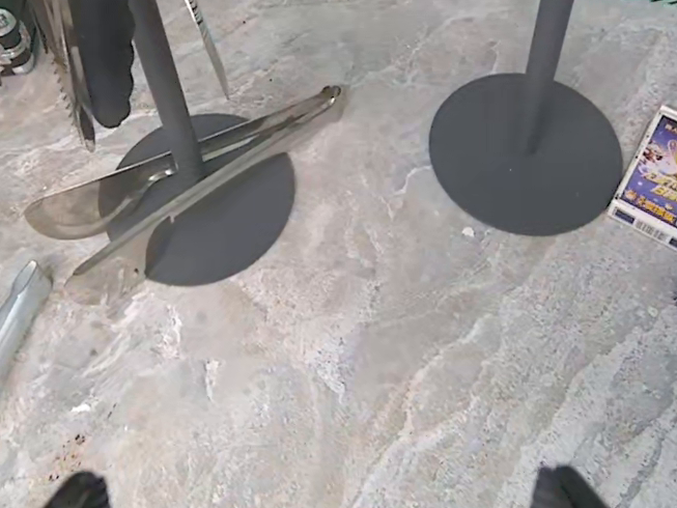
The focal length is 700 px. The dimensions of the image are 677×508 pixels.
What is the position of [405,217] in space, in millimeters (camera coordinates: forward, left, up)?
(511, -49, 28)

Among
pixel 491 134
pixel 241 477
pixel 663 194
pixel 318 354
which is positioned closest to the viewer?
pixel 241 477

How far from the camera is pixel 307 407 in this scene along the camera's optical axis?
0.448m

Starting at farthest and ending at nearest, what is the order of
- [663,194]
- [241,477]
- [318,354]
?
[663,194]
[318,354]
[241,477]

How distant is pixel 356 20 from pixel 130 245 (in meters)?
0.274

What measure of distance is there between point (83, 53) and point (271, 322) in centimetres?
21.9

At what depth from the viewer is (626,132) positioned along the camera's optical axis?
1.783 feet

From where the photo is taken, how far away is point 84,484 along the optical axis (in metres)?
0.097

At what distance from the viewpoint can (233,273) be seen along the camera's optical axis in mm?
490

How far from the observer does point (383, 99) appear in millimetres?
564

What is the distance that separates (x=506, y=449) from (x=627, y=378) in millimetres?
88

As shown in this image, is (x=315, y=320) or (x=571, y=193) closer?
(x=315, y=320)

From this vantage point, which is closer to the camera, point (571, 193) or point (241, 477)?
point (241, 477)

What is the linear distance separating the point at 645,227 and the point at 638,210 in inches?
0.49

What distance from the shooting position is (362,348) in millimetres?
465

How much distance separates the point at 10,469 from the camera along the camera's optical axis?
430mm

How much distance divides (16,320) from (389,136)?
0.962 feet

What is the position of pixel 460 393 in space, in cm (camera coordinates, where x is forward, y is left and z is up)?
(45.1, -7.4, -7.4)

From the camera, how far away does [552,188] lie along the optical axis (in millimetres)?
521

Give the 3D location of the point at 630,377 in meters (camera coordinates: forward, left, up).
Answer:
(0.456, -0.177, -0.065)

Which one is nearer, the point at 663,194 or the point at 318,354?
the point at 318,354

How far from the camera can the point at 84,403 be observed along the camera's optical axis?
0.448 m

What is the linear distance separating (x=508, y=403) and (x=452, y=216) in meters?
0.126
